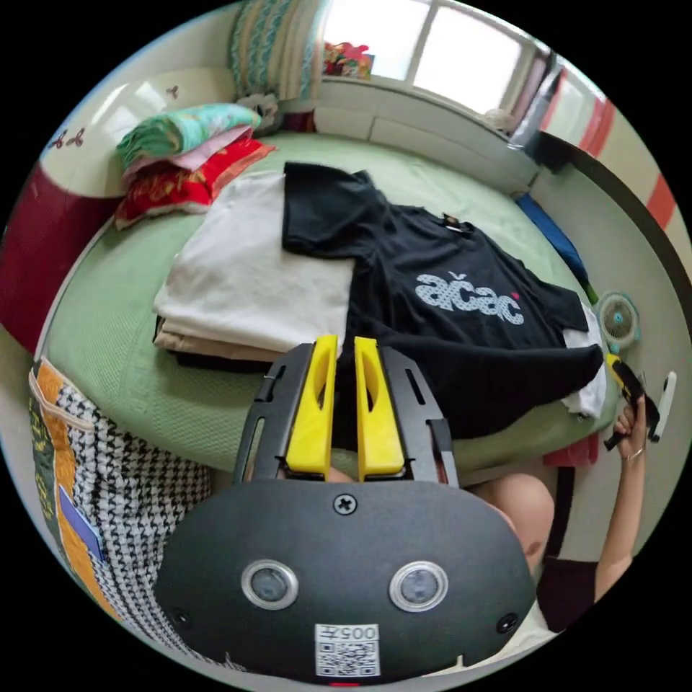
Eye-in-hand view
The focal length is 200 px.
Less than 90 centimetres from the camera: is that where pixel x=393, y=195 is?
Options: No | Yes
Yes
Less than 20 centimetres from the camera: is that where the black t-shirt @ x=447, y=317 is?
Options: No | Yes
No
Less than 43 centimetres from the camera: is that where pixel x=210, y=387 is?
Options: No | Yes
Yes
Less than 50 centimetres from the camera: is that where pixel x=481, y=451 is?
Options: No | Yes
Yes
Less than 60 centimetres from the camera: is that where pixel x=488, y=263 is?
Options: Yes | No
Yes
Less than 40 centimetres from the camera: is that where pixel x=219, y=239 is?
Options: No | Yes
Yes
